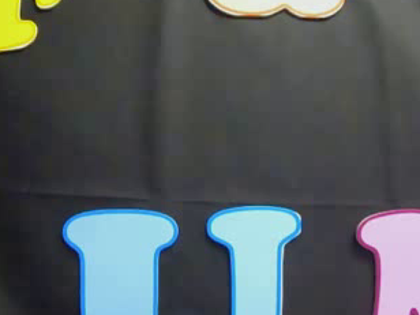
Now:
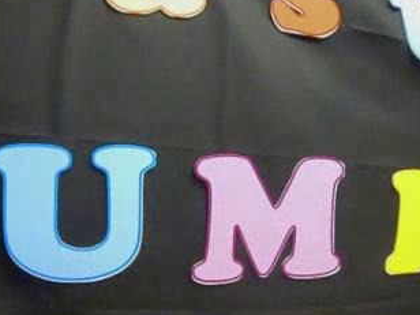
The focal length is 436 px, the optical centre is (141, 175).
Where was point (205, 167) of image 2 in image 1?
[372, 228]
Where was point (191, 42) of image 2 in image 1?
[333, 51]
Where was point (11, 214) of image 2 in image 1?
[92, 308]
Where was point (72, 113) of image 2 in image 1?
[175, 160]
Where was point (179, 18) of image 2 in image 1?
[312, 19]
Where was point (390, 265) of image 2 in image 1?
out of view
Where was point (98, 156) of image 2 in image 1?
[217, 223]
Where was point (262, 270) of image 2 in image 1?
out of view
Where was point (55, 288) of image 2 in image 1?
out of view
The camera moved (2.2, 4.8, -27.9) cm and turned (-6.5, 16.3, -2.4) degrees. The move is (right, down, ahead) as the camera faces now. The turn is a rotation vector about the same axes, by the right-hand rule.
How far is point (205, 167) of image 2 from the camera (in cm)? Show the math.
Match in image 1: (372, 228)
Lens distortion: too large to triangulate
Depth ≈ 88.9 cm
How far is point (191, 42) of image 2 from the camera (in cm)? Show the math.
Match in image 1: (333, 51)
Lens distortion: too large to triangulate
Depth ≈ 91.3 cm
